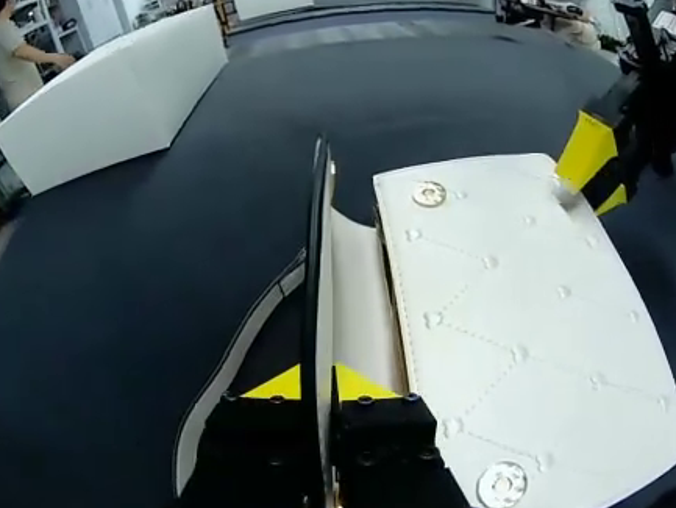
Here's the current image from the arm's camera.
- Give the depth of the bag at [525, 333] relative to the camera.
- From where the picture was taken, the bag at [525, 333] is about 12.1 cm away.
